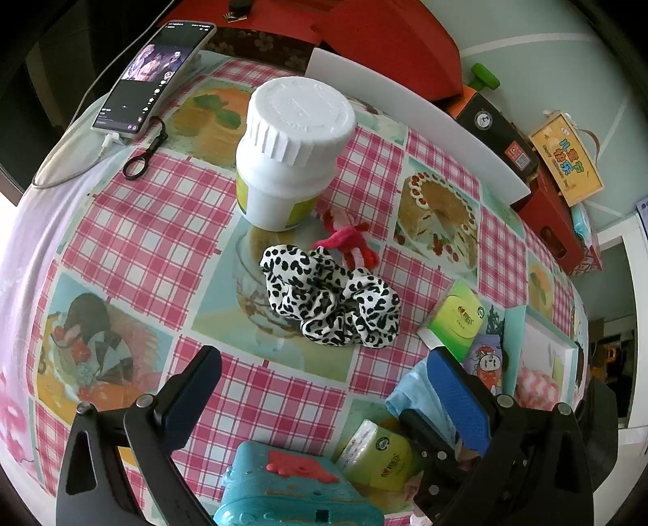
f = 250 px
open gripper how much for the black-and-white spotted scrunchie near column 340, row 306, in centimetres? Return JSON.
Answer: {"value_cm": 4.9}
Length of the straight line joining the white pill bottle near column 300, row 121 and the black-and-white spotted scrunchie near column 340, row 306, in centimetres? Return JSON.
Answer: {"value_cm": 11.2}
Report the depth value at the white pill bottle near column 300, row 121. Give it in centimetres. Return JSON.
Answer: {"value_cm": 8.9}
Longest visible extent of the black-and-white spotted scrunchie near column 340, row 306, in centimetres? Return JSON.
Answer: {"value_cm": 9.4}
